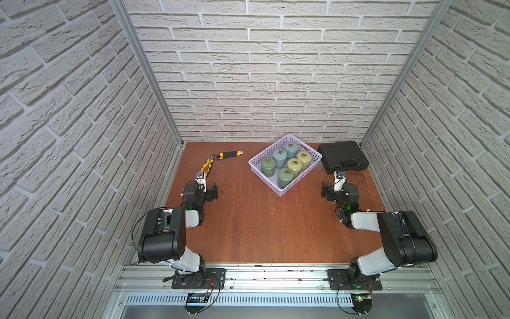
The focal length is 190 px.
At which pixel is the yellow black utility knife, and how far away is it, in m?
(227, 154), 1.154 m
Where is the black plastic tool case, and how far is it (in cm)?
(340, 156), 109.7 cm
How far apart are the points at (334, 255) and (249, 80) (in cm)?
89.2
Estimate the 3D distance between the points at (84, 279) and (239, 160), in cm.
78.1
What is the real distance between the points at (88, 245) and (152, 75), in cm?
73.9
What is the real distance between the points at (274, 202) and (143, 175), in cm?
63.6
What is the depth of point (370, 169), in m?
1.167
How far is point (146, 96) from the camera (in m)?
0.908
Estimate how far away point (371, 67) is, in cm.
90.2
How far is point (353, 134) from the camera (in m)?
1.219
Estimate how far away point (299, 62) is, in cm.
87.9
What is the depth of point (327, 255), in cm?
81.8
